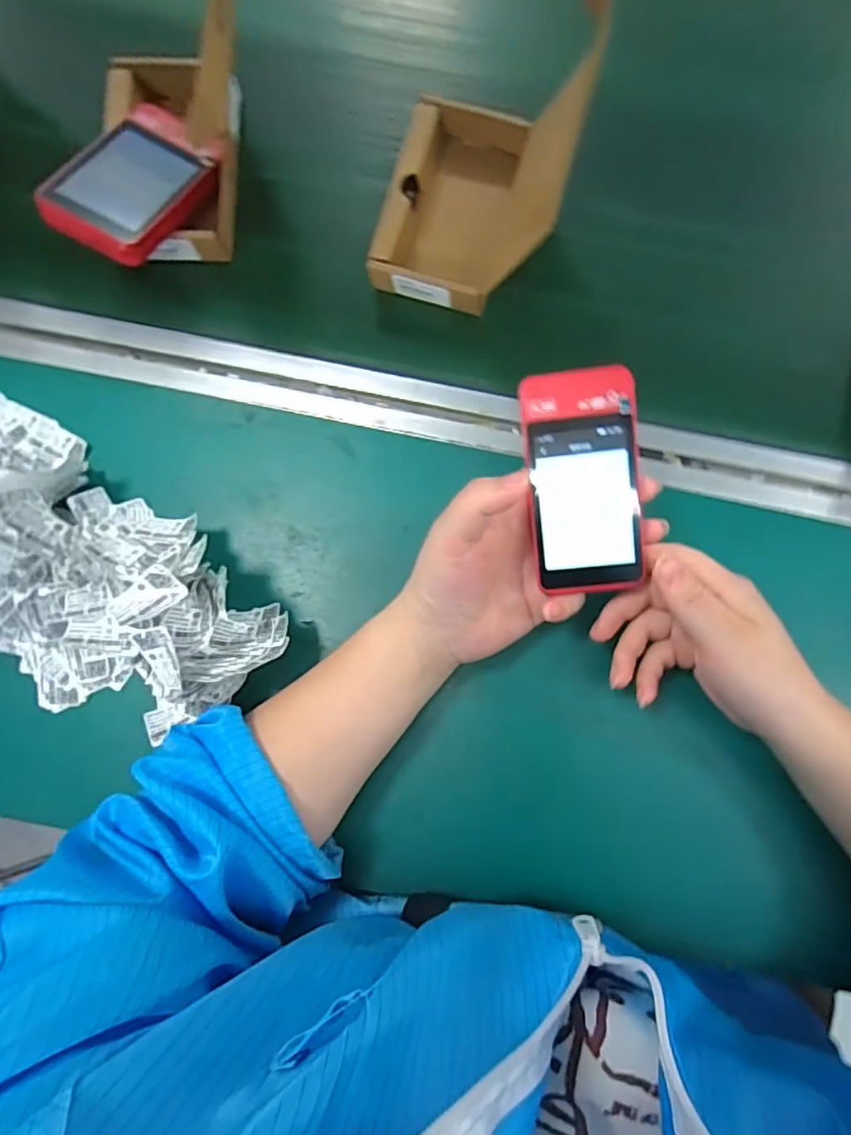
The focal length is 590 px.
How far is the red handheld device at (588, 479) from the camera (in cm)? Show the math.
Opposite edges: (573, 369), (595, 592)
Physical size ≈ 12.5 cm
Size in the image = √((595 - 573)² + (592 - 369)²) = 224 px
Distance from the camera = focal length × physical size / size in the image = 590 × 12.5 / 224 = 32.9 cm
